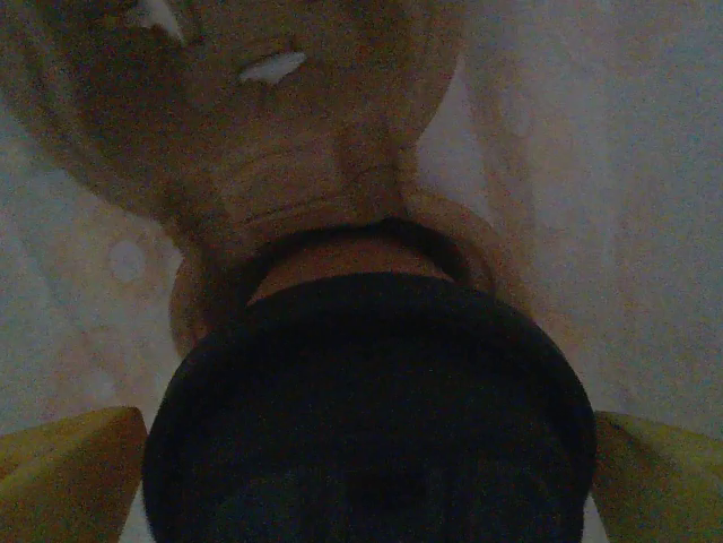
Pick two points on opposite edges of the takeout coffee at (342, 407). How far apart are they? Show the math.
Physical size ≈ 7.7 cm
Opposite edges: (160, 407), (590, 407)
Apparent size = 590 − 160 = 430 px
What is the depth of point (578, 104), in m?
0.142
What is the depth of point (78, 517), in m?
0.074
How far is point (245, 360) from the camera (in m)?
0.073
